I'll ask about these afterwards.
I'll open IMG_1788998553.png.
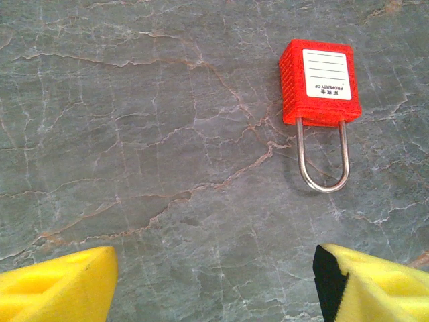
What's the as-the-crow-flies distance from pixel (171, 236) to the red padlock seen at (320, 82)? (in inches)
I'd say 4.5 inches.

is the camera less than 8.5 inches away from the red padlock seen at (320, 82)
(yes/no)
Yes

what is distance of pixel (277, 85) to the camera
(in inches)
Approximately 6.4 inches.

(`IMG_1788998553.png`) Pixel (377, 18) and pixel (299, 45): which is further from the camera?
Pixel (377, 18), it's more distant.

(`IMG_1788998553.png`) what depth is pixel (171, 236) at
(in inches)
Its depth is about 5.2 inches.

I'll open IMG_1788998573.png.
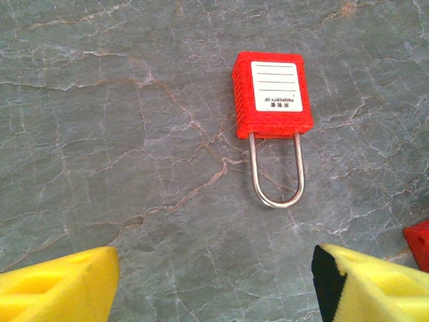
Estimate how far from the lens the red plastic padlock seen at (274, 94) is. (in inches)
It's roughly 5.6 inches from the lens.

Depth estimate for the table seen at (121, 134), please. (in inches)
It's roughly 5.7 inches from the lens.

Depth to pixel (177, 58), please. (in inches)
That's 6.3 inches.

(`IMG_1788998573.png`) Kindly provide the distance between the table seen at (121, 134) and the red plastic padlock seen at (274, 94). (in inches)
About 3.4 inches, straight-line.

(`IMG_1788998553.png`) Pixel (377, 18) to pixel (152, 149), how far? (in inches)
Looks like 7.4 inches.

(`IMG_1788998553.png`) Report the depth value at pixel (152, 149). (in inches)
Pixel (152, 149) sits about 5.6 inches away.

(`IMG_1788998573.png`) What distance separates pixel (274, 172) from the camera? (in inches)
6.0 inches.

